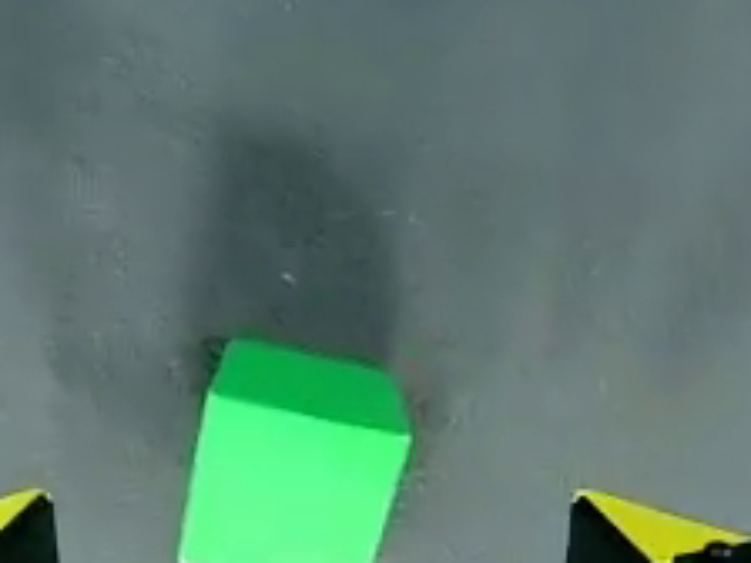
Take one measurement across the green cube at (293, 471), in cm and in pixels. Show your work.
Real size ≈ 2.8 cm
Edge pixels: (195, 449), (398, 495)
Apparent size = √((398 − 195)² + (495 − 449)²) = 208 px
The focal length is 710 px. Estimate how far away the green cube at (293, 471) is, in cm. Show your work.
Distance from the camera = focal length × real size ÷ apparent size = 710 × 2.8 ÷ 208 = 9.6 cm
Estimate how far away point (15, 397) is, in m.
0.120
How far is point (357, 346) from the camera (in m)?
0.119
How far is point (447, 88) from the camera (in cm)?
11.3
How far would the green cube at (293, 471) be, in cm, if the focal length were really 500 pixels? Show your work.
Distance from the camera = focal length × real size ÷ apparent size = 500 × 2.8 ÷ 208 = 6.7 cm
